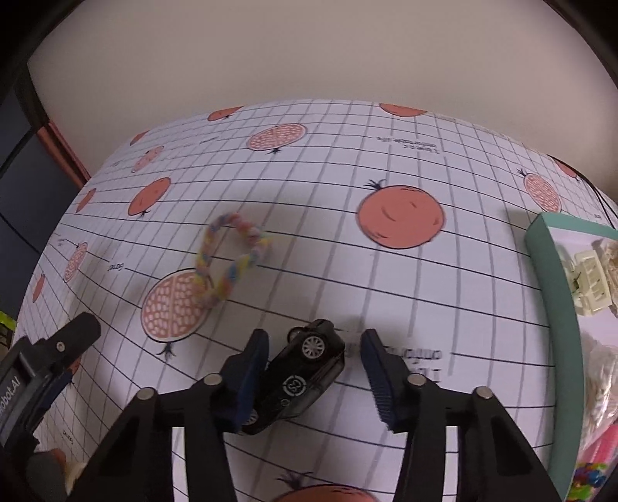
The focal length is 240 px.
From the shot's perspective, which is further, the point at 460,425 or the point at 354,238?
the point at 354,238

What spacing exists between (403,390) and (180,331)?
145 mm

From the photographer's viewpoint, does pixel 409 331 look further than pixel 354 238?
No

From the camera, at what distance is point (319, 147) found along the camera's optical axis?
0.223 m

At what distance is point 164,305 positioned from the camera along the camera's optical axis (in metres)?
0.158

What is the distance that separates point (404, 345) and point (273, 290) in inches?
3.42

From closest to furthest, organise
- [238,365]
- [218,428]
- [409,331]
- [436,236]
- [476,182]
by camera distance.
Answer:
1. [218,428]
2. [238,365]
3. [409,331]
4. [436,236]
5. [476,182]

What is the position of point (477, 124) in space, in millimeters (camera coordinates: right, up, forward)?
(235, 211, 229)

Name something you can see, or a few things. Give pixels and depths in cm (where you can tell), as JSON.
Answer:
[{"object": "white checked tablecloth", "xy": [386, 293], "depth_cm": 14.0}, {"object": "black toy car", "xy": [297, 382], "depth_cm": 9.9}, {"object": "teal box", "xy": [548, 270]}]

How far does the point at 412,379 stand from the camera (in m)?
0.076

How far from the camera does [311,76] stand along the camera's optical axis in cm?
26.7

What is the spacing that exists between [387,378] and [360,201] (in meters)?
0.137

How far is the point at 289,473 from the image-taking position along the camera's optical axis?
0.314ft

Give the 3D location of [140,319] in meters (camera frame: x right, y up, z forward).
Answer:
(-0.141, -0.038, 0.155)

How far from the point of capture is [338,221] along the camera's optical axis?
171 mm

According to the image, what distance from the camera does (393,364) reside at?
0.286 ft

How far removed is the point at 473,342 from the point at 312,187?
0.555 feet

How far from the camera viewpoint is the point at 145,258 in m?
0.185
